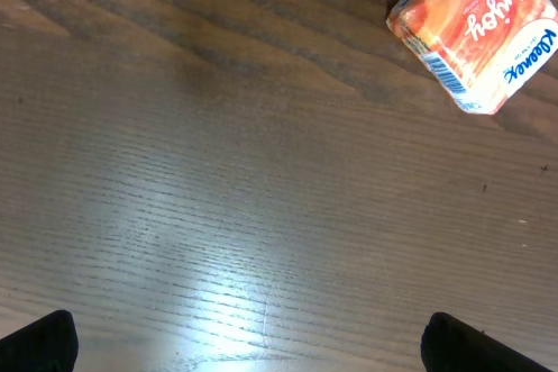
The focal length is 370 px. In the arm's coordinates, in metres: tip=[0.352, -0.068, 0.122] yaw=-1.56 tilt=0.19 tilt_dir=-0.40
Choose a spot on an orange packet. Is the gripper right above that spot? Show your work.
Orange packet: pixel (483, 43)
Spot straight below the gripper: (229, 196)
Error right in the image ≈ 0.123 m
Error up in the image ≈ 0.086 m
Image right, in the arm's axes = (cos(yaw), sin(yaw)) = (cos(-1.56), sin(-1.56)) = (0.011, -1.000)
Image up, in the arm's axes = (-sin(yaw), cos(yaw)) = (1.000, 0.011)
Move = error right × image right + error up × image up = 0.123 × (0.011, -1.000) + 0.086 × (1.000, 0.011) = (0.087, -0.122) m
New position = tip + move = (0.352, -0.068) + (0.087, -0.122) = (0.439, -0.190) m
Distance to move = √(0.087² + (-0.122)²) = 0.150 m
Lined up (within 0.02 m)? 0.150 ≥ 0.02, so no
